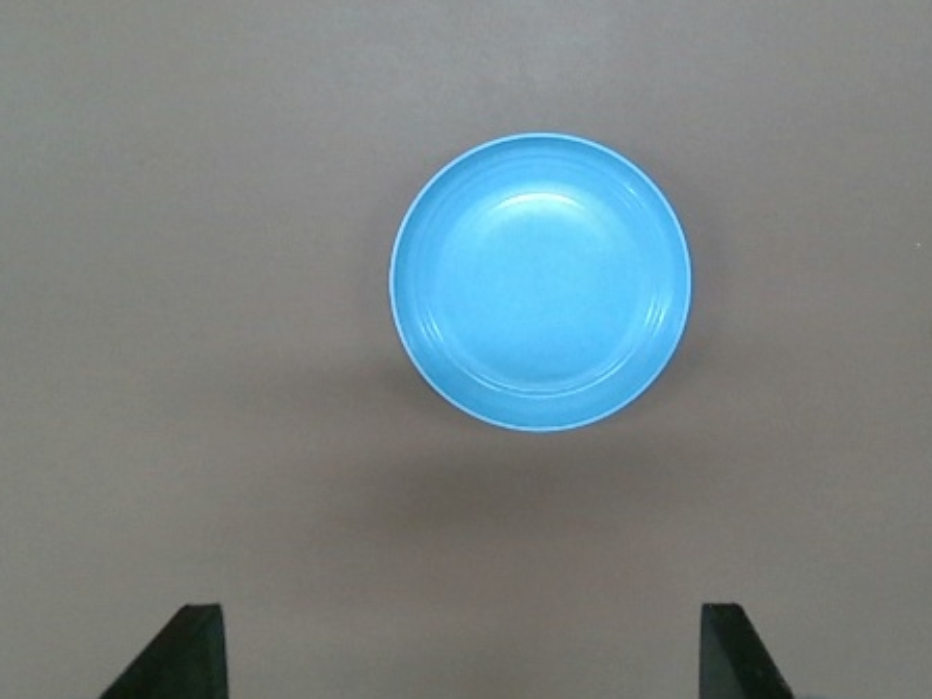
the blue plate at x=541, y=281 sideways correction:
Right by 3 centimetres.
Vertical direction from the tool axis to the blue plate at x=541, y=281 in wrist view:
Up.
